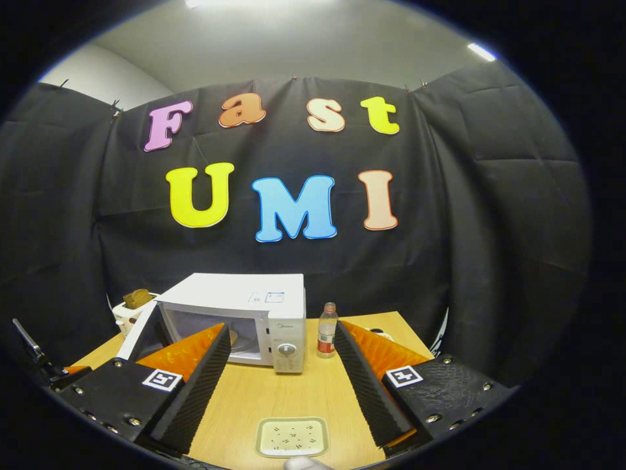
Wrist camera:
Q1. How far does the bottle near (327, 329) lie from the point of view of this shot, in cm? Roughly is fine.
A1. 52 centimeters

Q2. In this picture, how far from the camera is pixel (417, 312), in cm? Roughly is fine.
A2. 90 centimeters

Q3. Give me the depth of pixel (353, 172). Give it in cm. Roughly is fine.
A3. 88 centimeters

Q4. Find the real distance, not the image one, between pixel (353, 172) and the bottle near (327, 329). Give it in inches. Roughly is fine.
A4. 28 inches

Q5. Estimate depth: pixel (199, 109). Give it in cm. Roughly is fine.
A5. 77 centimeters

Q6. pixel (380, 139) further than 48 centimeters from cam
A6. yes

